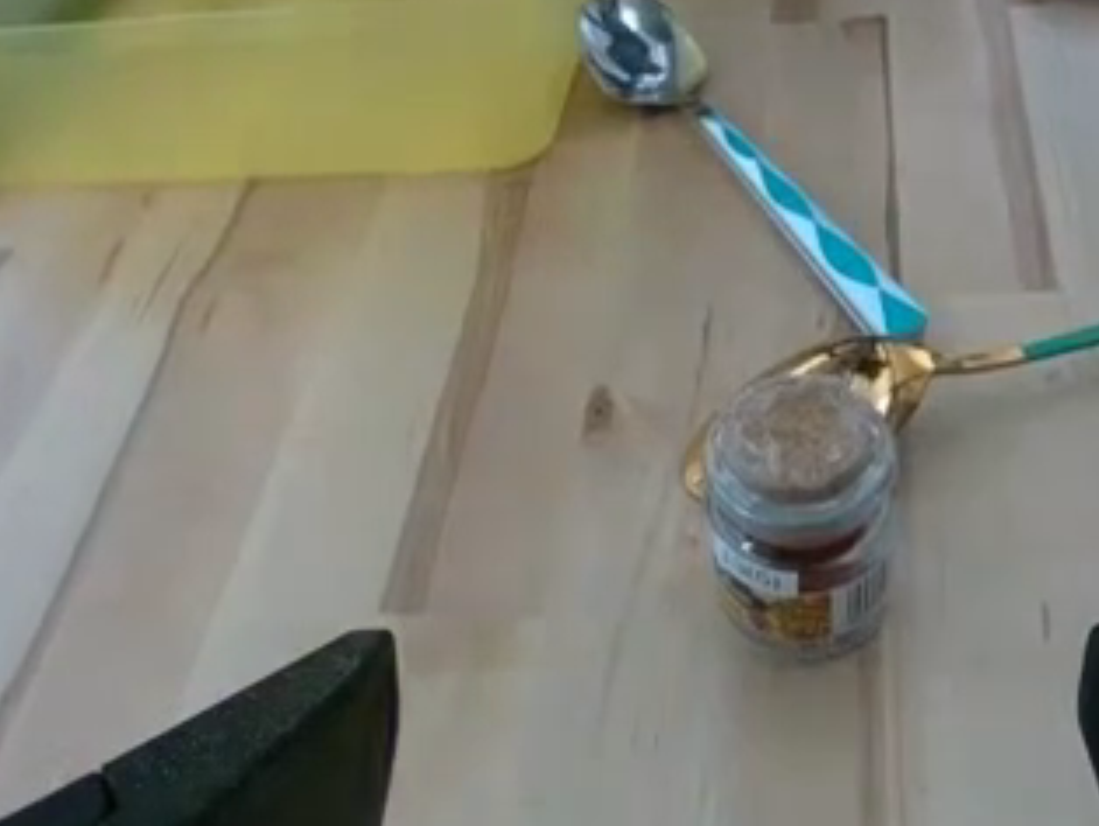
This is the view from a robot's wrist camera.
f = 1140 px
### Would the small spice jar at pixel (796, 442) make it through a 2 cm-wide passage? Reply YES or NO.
NO.

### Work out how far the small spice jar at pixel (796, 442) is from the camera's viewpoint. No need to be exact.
22 cm.

